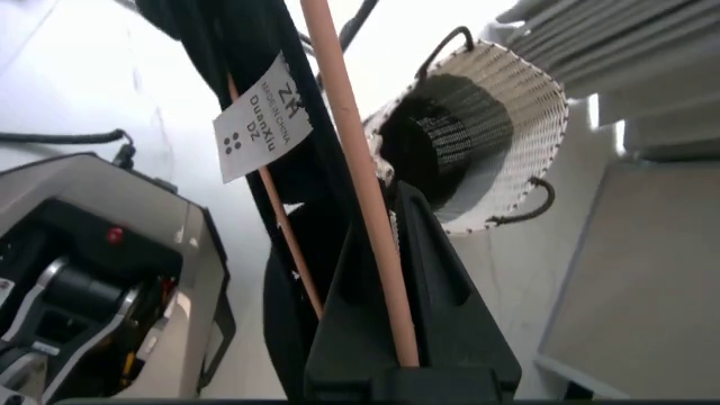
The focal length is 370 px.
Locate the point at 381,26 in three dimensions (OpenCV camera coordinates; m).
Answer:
(0.065, -0.525, 1.082)

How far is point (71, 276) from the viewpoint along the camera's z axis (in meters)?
0.681

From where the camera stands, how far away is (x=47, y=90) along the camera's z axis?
842 mm

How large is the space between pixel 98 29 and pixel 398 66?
31.11 inches

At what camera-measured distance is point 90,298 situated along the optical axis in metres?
0.693

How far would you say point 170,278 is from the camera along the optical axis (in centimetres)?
74.6

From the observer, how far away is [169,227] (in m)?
0.716

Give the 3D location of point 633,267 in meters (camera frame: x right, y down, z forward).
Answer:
(0.896, 0.212, 1.183)

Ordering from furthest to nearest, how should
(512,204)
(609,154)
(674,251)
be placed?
1. (609,154)
2. (674,251)
3. (512,204)

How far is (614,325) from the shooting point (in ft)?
3.805

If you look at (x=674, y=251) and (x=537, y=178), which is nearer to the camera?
(x=537, y=178)

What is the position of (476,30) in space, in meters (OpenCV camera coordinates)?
(0.378, -0.559, 1.181)

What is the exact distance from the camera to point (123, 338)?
704 millimetres

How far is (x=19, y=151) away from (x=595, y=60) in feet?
5.122

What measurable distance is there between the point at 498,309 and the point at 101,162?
121.9cm

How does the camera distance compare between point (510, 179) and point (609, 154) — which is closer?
point (510, 179)

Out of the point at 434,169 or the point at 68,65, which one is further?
the point at 434,169

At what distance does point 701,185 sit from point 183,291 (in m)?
1.501

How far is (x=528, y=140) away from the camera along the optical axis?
855 millimetres

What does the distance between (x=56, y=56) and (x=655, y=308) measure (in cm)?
176.1

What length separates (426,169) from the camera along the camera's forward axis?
3.690ft

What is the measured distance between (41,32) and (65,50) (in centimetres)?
5.9

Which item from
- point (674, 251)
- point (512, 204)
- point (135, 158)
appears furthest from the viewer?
point (674, 251)
